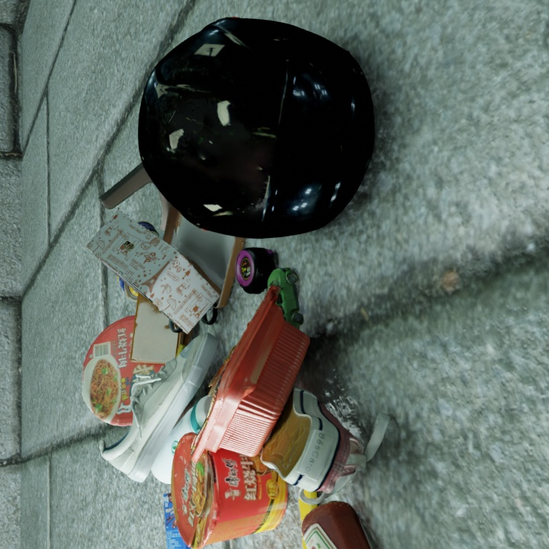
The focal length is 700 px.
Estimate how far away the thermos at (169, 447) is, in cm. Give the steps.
Edges: (206, 395), (157, 480)
Real size across the line of sight ~ 14.6 cm
Size in the image = sqrt((206 - 157)**2 + (480 - 395)**2) = 98 px
Depth = focal length * real size / size in the image = 700 * 14.6 / 98 = 104.3 cm
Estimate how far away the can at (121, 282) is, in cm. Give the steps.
Edges: (150, 222), (126, 295)
Real size across the line of sight ~ 14.3 cm
Size in the image = sqrt((150 - 126)**2 + (295 - 222)**2) = 77 px
Depth = focal length * real size / size in the image = 700 * 14.3 / 77 = 130.0 cm
